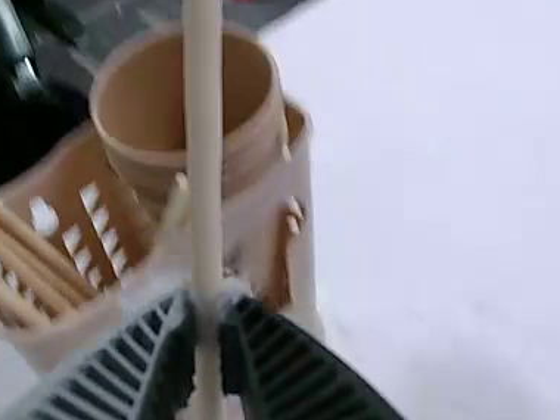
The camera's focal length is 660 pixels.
What distance is the spot at pixel 394,109 from the camera at?
A. 97.0 centimetres B. 188.2 centimetres C. 50.0 centimetres D. 25.8 centimetres
-> C
Which of the spot at pixel 550,55 and the spot at pixel 130,118 is at the front, depth-wise?
A. the spot at pixel 550,55 B. the spot at pixel 130,118
-> B
camera to the cup at 165,103 longer than camera to the spot at pixel 373,329?
A. No B. Yes
-> A
Next, the distance between the spot at pixel 550,55 and the cup at 165,103.
A. 9.0 centimetres B. 35.0 centimetres C. 17.7 centimetres D. 69.2 centimetres
-> B
